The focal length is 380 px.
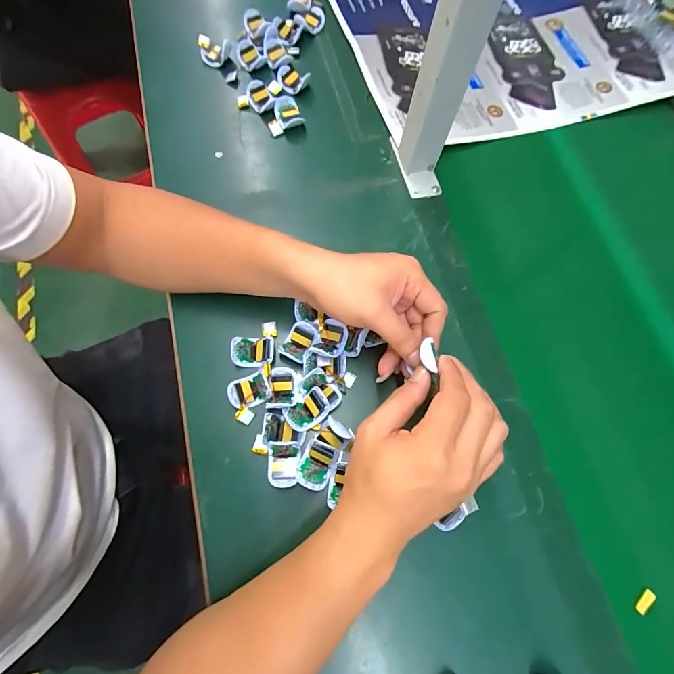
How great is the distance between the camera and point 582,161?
21.93 inches

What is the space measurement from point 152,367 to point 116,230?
21.5 cm

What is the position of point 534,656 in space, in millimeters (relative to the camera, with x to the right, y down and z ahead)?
(164, 264, 317)

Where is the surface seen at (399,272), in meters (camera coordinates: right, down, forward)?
(0.052, -0.053, 0.317)

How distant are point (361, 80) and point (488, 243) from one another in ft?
1.166

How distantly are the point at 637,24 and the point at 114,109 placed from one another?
57.25 inches

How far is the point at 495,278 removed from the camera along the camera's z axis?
745 mm

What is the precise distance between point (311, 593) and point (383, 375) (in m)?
0.172

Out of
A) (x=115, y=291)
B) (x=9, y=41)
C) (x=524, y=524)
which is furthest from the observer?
(x=115, y=291)

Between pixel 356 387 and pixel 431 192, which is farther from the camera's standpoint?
pixel 431 192

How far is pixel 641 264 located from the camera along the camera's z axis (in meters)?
0.594

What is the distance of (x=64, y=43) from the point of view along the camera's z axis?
79.7cm

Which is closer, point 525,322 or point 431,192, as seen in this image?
point 431,192

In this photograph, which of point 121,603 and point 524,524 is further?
point 121,603

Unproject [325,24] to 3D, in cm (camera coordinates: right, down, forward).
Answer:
(-1.6, -45.1, 55.2)

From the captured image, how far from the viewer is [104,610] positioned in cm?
47.8

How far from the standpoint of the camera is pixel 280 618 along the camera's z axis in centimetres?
26.7

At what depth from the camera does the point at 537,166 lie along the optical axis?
22.21 inches

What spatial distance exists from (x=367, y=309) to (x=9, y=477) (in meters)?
0.295

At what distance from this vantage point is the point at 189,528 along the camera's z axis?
0.515m

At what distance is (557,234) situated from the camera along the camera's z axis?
0.644 metres

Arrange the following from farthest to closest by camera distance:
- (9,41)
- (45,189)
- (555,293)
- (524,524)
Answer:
(9,41), (555,293), (524,524), (45,189)

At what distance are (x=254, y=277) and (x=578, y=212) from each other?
0.539 metres
